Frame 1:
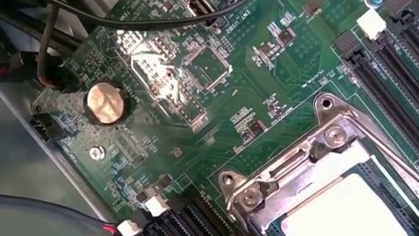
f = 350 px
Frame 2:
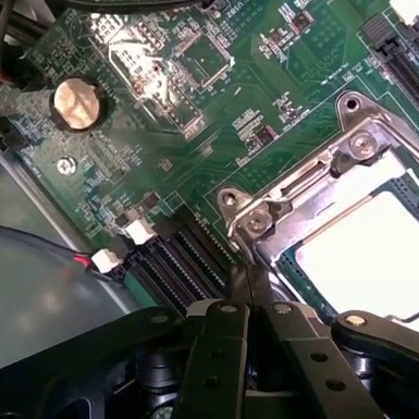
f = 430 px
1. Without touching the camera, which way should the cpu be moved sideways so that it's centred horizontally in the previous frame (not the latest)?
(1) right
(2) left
(2) left
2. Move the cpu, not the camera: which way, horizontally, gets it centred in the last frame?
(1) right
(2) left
(2) left
